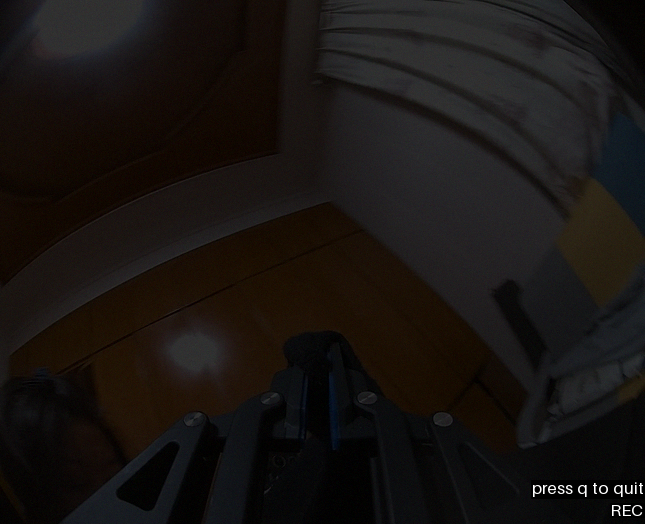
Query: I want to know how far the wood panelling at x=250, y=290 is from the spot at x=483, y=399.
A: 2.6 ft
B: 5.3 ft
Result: B: 5.3 ft
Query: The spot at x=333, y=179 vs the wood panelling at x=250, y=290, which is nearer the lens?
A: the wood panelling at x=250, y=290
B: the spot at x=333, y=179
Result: A: the wood panelling at x=250, y=290
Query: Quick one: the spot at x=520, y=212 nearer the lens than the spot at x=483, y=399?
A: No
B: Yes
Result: B: Yes
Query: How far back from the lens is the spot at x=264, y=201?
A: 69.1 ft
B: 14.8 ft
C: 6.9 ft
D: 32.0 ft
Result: C: 6.9 ft
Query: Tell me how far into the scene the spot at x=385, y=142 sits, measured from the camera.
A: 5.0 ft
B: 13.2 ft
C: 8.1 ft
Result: A: 5.0 ft
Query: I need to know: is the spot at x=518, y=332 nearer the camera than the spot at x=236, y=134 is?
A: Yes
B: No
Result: A: Yes
